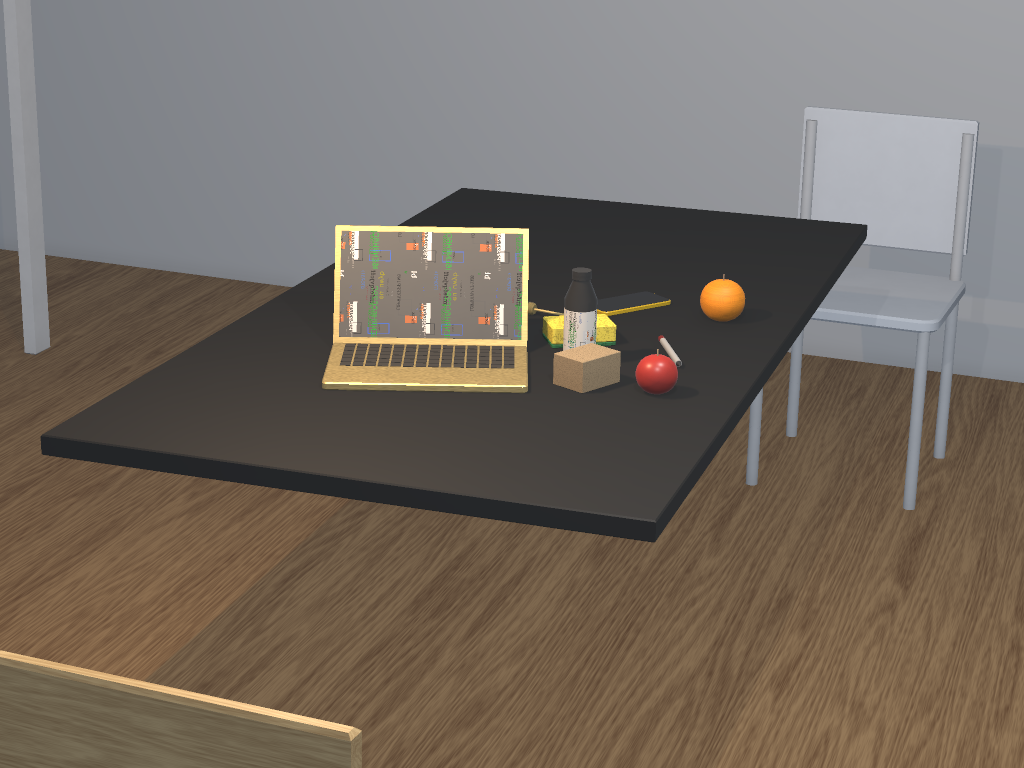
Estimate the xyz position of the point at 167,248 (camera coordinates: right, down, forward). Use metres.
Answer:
(-1.134, -0.446, 6.491)

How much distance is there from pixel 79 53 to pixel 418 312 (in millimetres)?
3682

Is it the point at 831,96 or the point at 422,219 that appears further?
the point at 831,96

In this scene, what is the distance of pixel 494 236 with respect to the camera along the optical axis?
309.2cm

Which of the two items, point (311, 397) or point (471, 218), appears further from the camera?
point (471, 218)

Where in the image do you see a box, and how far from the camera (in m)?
(586,367), 2.892 m

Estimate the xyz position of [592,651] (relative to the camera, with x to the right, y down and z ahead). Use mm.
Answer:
(157, 523, 3856)

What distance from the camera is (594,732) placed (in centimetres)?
354.2

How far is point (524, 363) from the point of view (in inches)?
117.91

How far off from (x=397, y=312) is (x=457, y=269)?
0.116 meters

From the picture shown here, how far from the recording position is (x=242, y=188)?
631.8 cm

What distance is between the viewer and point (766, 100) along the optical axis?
558.5 cm

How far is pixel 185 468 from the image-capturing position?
263.0 centimetres

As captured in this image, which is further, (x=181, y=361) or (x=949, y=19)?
(x=949, y=19)

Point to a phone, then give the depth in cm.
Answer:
[630,303], 333.8 cm

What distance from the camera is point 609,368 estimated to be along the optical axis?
2.930 meters

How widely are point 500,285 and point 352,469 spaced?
601 mm

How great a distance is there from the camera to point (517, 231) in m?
3.093

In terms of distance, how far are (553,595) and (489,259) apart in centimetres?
120.4
